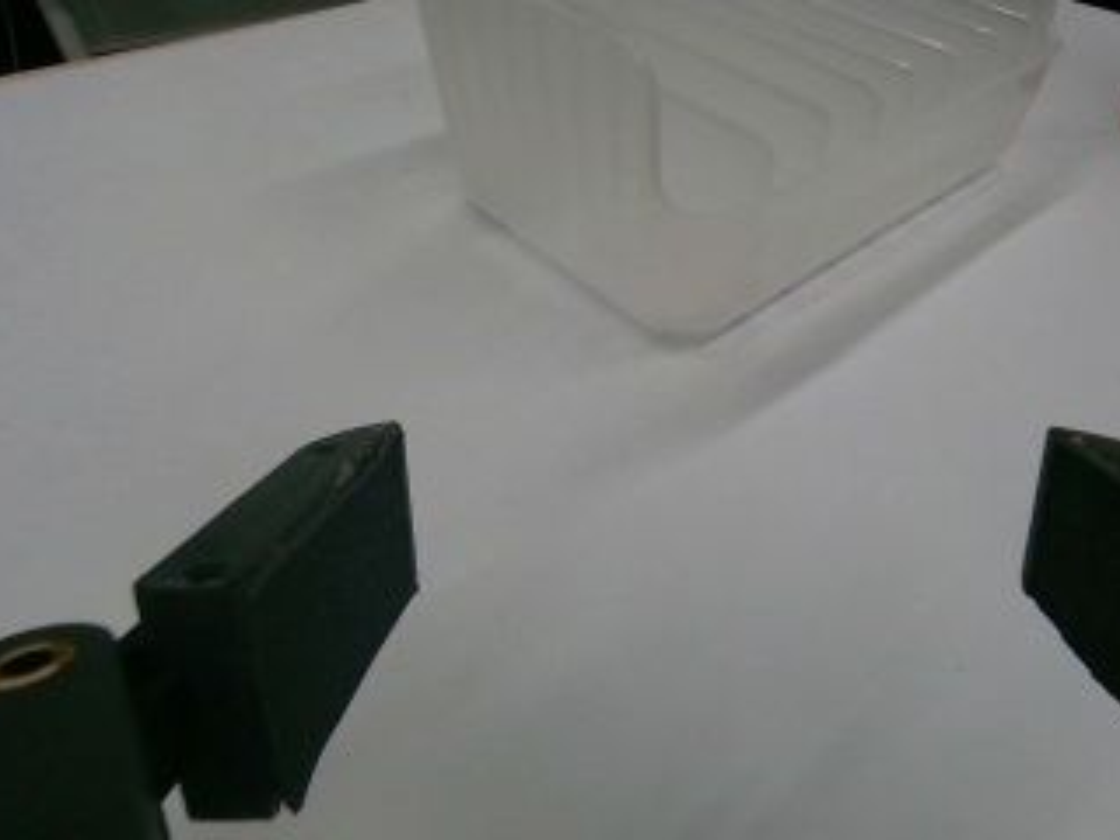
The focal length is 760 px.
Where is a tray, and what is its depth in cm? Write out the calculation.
Pixel: (729, 141)
Opposite edges: (460, 169), (981, 169)
Apparent span = 981 - 460 = 521 px
True span ≈ 21.4 cm
Distance from the camera = focal length * true span / apparent span = 760 * 21.4 / 521 = 31.2 cm
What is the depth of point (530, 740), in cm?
15.8
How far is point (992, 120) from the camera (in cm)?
30.0
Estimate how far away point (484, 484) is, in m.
0.203
